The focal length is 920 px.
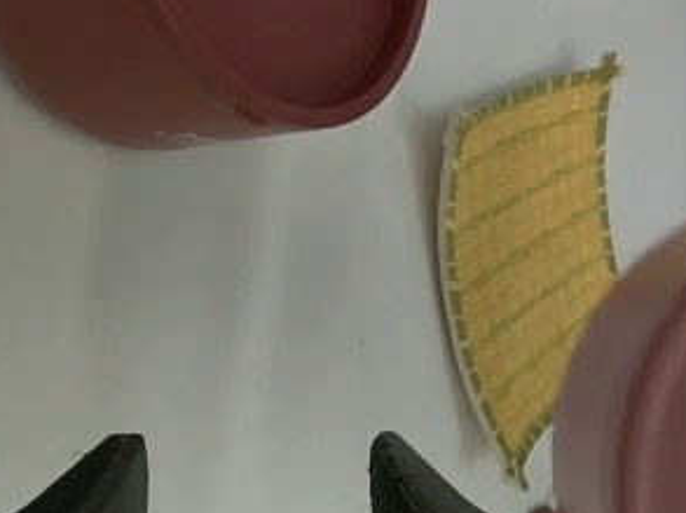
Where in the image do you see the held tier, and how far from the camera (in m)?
(534, 244), 0.602 m

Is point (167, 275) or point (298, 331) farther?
point (298, 331)

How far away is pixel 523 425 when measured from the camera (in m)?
0.569

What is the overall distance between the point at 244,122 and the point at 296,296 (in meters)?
0.159

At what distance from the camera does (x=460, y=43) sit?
0.543 m

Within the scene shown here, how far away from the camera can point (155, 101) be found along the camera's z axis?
0.924 ft

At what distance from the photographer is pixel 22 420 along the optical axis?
30.9 centimetres

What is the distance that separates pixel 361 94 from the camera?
1.007 feet

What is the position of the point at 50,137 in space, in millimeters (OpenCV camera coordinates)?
(-105, -43, 324)

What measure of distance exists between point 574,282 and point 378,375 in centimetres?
22.2

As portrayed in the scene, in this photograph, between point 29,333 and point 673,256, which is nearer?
point 673,256

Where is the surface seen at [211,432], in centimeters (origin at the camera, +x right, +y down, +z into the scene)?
(-5.6, 7.5, 38.1)

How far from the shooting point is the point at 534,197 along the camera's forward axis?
1.976 feet

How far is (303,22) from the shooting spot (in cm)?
29.8

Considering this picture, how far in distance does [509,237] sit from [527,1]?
15.6 centimetres

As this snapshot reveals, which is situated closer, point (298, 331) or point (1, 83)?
point (1, 83)

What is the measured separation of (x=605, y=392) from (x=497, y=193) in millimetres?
368

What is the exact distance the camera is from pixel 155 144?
0.322m
